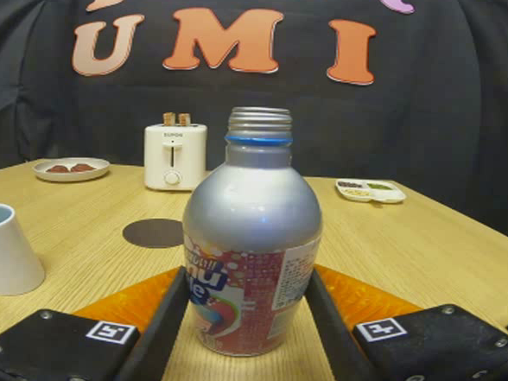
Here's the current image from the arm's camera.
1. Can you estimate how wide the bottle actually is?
6.2 centimeters
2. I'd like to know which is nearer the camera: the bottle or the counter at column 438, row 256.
the bottle
